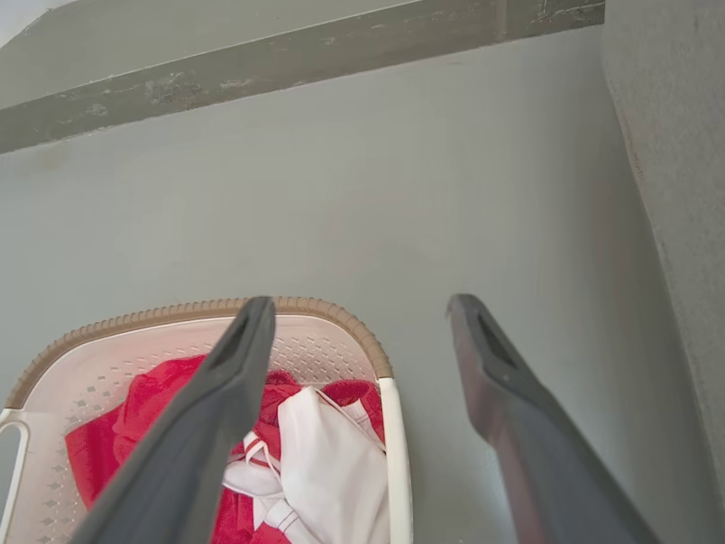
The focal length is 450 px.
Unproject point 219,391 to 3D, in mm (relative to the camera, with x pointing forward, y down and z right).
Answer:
(78, 22, -26)

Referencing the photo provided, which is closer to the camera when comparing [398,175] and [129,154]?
[398,175]

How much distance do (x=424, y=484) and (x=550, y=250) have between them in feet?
0.717

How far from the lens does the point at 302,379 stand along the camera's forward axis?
1.099 feet

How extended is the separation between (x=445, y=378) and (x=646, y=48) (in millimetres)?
256

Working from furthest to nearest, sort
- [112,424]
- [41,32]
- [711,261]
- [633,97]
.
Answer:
[41,32], [112,424], [633,97], [711,261]

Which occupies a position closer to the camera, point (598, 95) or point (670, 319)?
point (670, 319)

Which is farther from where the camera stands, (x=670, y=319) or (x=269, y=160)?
(x=269, y=160)

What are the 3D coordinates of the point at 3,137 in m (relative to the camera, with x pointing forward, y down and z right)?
(0.673, -0.217, -0.580)

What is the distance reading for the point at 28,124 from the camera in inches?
25.48

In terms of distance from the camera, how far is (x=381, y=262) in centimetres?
42.4

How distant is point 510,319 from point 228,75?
0.462 meters

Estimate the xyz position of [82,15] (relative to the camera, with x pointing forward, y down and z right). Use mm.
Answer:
(685, -418, -456)

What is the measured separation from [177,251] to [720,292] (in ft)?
1.580

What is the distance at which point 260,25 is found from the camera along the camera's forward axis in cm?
53.1

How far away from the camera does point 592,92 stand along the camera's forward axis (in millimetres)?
445

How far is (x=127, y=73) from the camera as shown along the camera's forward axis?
566mm

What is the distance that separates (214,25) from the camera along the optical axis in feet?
1.837

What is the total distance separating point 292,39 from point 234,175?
175 millimetres

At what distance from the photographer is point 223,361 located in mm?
86

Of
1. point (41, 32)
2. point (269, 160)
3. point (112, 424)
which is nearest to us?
point (112, 424)

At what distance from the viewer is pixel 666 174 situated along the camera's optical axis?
23.4 cm
